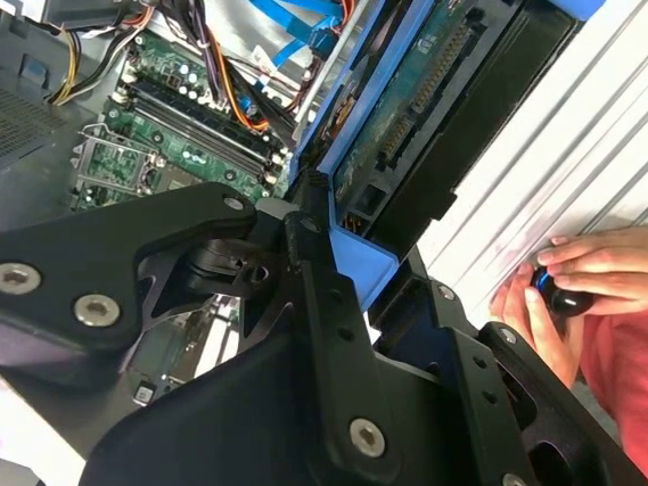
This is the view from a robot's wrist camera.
Q: dist the spot at [63, 196] to the spot at [633, 422] in mm?
A: 765
Q: How much more remote from the camera is the spot at [63, 196] than the spot at [453, 380] in mm?
A: 346
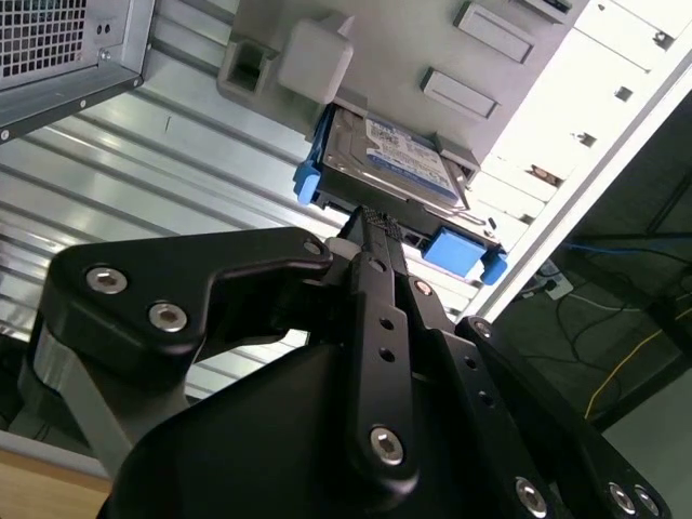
Q: dist the spot at [614, 416] to the spot at [553, 92] in mm?
A: 1738
Q: How much more remote from the camera is the spot at [614, 416] than the spot at [160, 250] in mm?
A: 1542
